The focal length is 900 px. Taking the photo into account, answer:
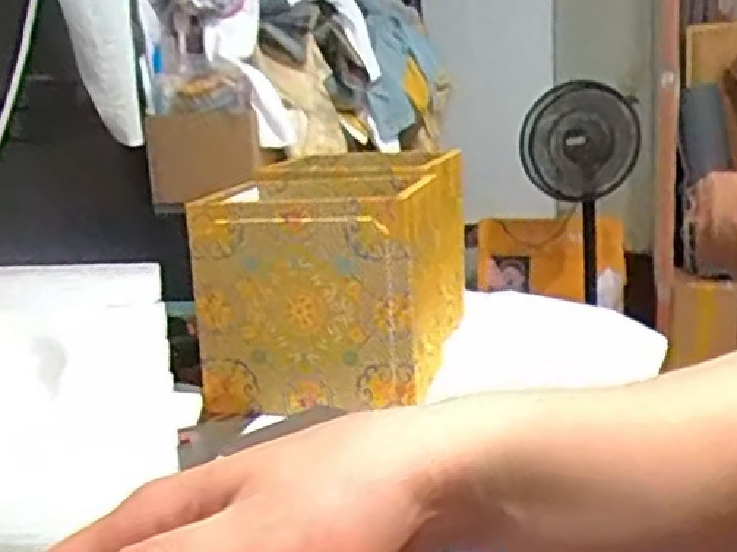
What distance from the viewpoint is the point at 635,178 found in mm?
2849

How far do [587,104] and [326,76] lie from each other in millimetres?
1116

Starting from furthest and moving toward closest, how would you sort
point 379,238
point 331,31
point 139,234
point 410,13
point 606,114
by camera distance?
1. point 606,114
2. point 410,13
3. point 331,31
4. point 139,234
5. point 379,238

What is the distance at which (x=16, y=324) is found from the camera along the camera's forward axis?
61.5cm

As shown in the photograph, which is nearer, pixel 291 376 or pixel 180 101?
pixel 291 376

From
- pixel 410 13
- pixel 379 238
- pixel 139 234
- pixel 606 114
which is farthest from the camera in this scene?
pixel 606 114

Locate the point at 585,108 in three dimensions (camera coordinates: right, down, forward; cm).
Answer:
(61.7, -47.7, 260.1)

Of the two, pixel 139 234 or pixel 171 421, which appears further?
pixel 139 234

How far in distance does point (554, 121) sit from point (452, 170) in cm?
176.8

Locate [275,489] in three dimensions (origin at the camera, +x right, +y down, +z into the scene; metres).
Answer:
(-0.025, 0.058, 0.242)

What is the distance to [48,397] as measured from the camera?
0.613 m

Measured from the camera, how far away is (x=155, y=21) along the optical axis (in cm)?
152.8

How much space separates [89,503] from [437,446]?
0.468 metres

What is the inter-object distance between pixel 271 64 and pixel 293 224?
3.122 ft

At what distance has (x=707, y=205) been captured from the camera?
3.727 feet

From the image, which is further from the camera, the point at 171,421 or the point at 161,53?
the point at 161,53

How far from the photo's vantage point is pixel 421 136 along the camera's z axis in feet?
6.391

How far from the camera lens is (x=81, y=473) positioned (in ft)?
2.134

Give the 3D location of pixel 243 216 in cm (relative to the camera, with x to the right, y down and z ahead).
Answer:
(-10.0, -4.8, 72.2)

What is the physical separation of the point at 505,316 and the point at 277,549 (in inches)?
33.56

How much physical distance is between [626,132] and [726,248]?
66.29 inches

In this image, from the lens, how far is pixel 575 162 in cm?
269.5

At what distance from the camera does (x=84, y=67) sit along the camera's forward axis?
129.8 cm
